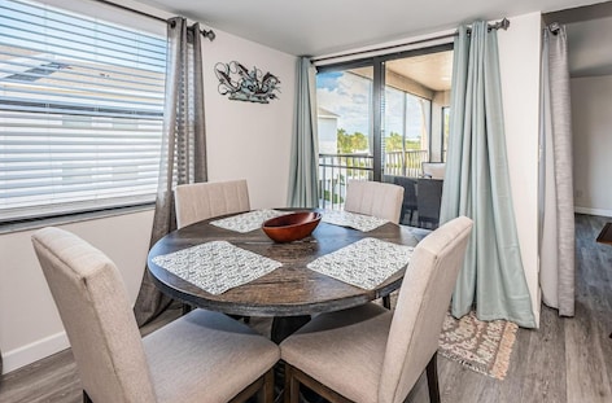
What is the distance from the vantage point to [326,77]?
11.6 ft

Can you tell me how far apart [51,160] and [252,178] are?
1505 mm

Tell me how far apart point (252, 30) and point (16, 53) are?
1.52 metres

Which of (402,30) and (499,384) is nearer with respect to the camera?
(499,384)

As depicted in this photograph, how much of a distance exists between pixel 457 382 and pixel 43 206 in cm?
258

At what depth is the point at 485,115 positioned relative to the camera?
226 cm

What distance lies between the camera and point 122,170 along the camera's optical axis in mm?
2469

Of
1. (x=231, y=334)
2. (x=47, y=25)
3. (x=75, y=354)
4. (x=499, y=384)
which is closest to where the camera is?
(x=75, y=354)

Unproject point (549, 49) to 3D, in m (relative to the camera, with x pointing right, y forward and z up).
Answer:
(1.83, 2.23, 1.14)

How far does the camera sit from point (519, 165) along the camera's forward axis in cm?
226

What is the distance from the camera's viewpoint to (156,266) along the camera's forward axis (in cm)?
141

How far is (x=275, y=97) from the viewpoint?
336cm

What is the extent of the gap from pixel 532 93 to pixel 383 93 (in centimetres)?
130

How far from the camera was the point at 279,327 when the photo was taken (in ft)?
5.69

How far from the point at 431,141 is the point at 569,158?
1274mm

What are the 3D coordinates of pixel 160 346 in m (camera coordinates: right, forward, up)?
(-0.53, 1.34, -0.53)

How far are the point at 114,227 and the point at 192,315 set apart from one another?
121 cm

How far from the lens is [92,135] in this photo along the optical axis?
231cm

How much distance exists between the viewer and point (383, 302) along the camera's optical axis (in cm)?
214

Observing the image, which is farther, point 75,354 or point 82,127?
point 82,127

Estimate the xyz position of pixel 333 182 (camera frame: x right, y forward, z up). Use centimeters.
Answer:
(34, 379, 23)

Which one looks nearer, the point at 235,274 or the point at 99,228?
the point at 235,274

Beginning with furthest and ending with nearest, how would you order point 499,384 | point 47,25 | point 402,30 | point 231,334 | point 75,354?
point 402,30, point 47,25, point 499,384, point 231,334, point 75,354
